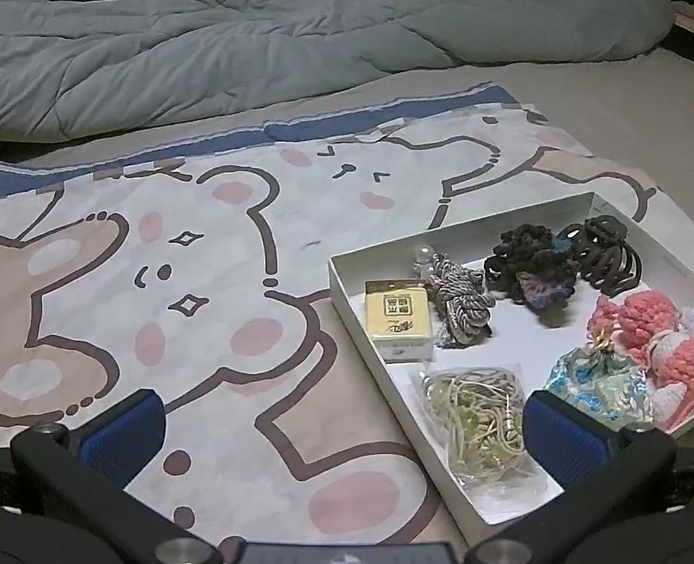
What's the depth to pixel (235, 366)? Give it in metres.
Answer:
It's about 0.440 m away.
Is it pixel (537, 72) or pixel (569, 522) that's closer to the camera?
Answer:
That would be pixel (569, 522).
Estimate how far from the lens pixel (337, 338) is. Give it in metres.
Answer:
I'd estimate 0.468 m.
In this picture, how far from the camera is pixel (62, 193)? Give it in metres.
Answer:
That's 0.612 m.
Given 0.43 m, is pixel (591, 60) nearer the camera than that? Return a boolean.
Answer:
false
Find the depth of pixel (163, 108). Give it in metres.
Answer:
It's about 0.789 m away.
